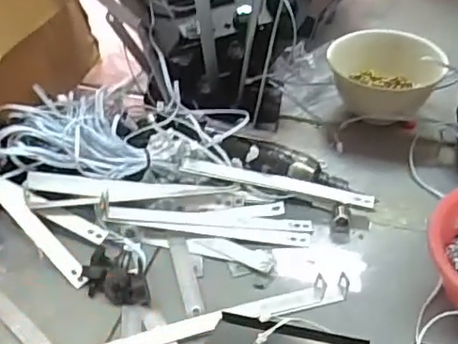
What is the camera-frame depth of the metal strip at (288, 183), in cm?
64.1
